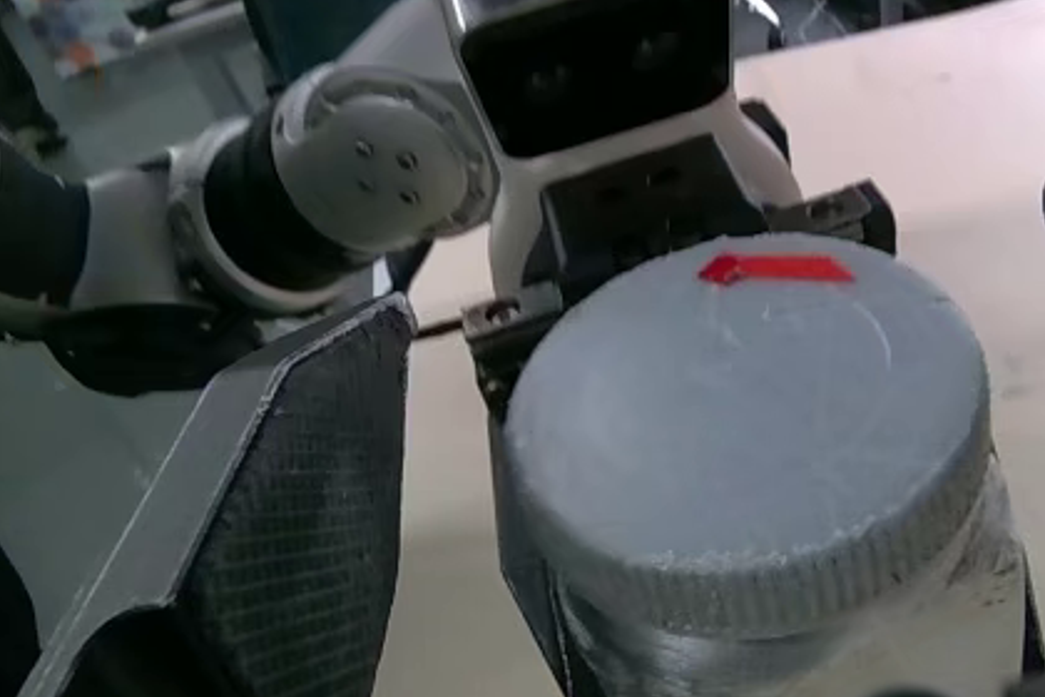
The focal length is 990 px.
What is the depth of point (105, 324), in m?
0.30
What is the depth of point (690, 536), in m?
0.08
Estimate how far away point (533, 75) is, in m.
0.15
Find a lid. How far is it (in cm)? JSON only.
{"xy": [742, 456], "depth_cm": 8.1}
